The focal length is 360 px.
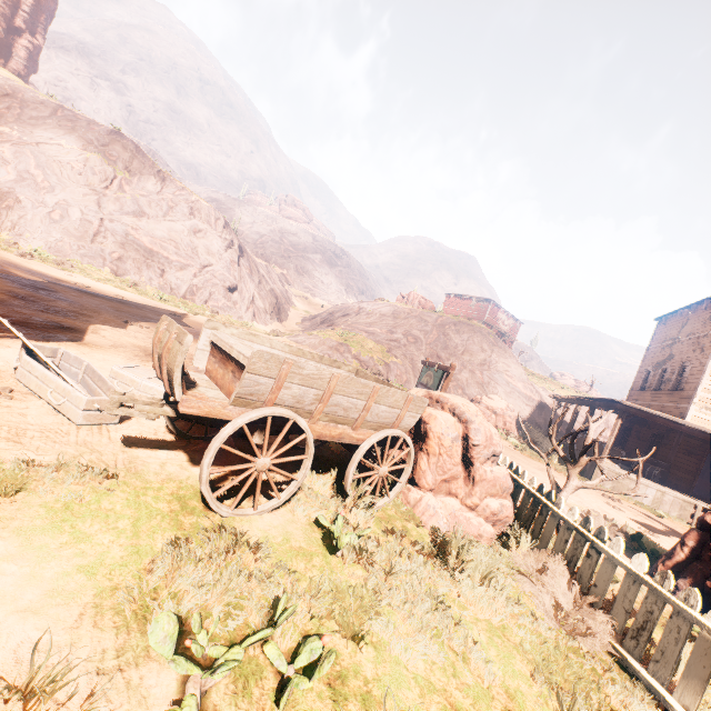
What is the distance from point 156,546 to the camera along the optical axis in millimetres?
2734

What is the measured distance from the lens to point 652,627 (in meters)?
3.35

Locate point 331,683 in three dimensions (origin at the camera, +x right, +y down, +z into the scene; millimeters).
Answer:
(-146, 2006, 2172)

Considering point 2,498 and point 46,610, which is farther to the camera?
point 2,498

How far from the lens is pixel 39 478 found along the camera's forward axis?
9.70ft

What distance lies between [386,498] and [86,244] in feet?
97.9

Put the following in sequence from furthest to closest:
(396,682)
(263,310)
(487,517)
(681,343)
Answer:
(263,310), (681,343), (487,517), (396,682)

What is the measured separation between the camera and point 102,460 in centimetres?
356

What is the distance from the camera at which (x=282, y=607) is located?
209 cm

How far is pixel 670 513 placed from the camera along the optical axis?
1414 centimetres

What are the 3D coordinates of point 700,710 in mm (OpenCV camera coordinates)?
(3006, 3093, 3098)

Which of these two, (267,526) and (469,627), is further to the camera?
(267,526)

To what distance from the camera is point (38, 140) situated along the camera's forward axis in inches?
1122

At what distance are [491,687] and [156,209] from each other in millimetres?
36279

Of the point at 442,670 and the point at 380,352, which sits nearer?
the point at 442,670

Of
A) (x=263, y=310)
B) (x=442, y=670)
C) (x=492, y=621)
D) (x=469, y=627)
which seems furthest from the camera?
(x=263, y=310)

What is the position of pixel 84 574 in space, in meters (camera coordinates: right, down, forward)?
(-1.72, 1.39, 2.26)

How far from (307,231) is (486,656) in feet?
239

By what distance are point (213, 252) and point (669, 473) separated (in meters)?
35.3

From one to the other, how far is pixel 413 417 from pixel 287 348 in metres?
2.08

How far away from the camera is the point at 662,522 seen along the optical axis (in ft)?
40.6

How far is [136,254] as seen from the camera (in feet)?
90.3

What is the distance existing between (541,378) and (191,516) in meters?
43.4
